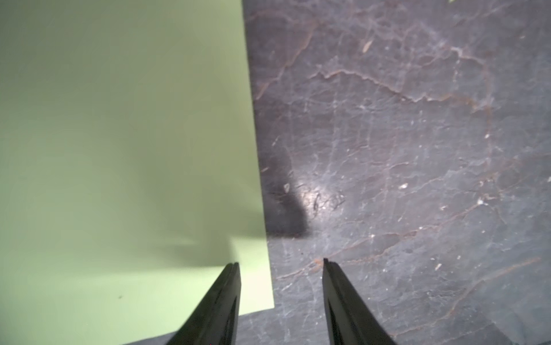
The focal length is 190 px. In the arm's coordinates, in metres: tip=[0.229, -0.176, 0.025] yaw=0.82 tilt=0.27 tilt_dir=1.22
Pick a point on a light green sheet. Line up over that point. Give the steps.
Light green sheet: pixel (131, 201)
Spot straight below the gripper: (272, 256)
Offset right in the image ≈ -0.059 m
Offset up in the image ≈ 0.041 m
Image right, in the arm's axes = (cos(yaw), sin(yaw)) = (cos(0.82), sin(0.82)) = (0.682, 0.731)
Image up, in the arm's axes = (-sin(yaw), cos(yaw)) = (-0.731, 0.682)
Move = offset right * image right + offset up * image up = -0.059 * (0.682, 0.731) + 0.041 * (-0.731, 0.682) = (-0.070, -0.015) m
Target = tip + move = (0.229, -0.176) + (-0.070, -0.015) = (0.159, -0.191) m
Distance to move = sqrt((-0.070)^2 + (-0.015)^2) = 0.072 m
Lined up to begin with (within 0.02 m)? 0.072 >= 0.02, so no
